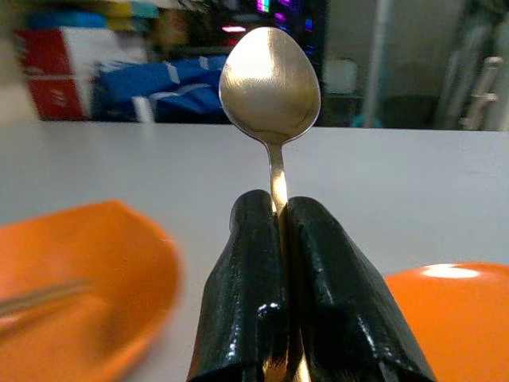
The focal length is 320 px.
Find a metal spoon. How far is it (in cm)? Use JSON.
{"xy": [269, 87], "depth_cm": 13.0}
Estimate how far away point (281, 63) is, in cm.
13.4
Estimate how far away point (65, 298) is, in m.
0.24
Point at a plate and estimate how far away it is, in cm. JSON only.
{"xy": [87, 336], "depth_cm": 20.8}
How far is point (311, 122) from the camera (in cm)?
13.2
